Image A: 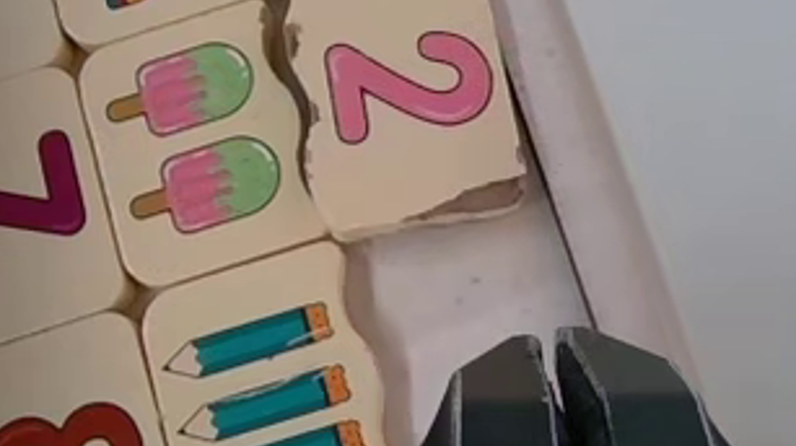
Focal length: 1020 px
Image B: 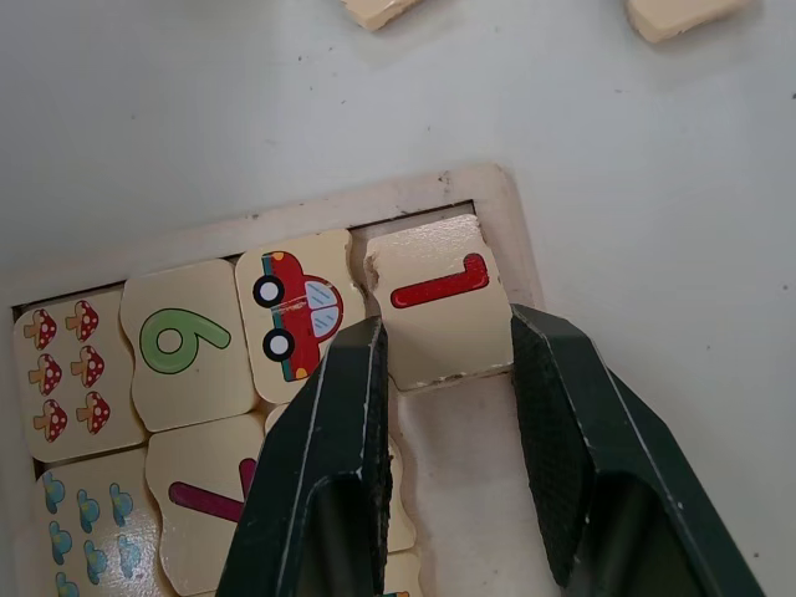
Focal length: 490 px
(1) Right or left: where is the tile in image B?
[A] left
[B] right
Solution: A
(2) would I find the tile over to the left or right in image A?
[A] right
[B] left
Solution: B
